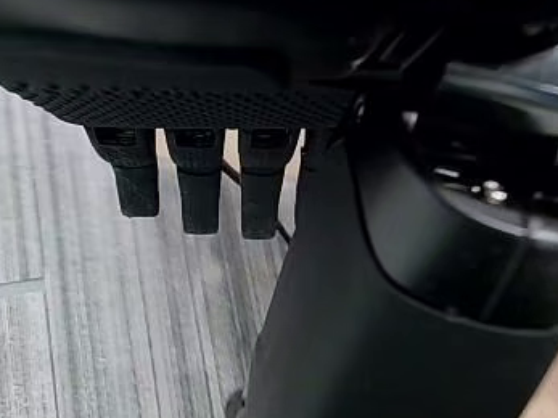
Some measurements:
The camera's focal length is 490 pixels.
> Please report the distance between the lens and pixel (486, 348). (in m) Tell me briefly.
0.063 m.
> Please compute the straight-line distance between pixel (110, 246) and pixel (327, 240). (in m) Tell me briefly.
Straight line: 0.551 m.
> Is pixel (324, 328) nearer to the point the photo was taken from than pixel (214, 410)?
yes
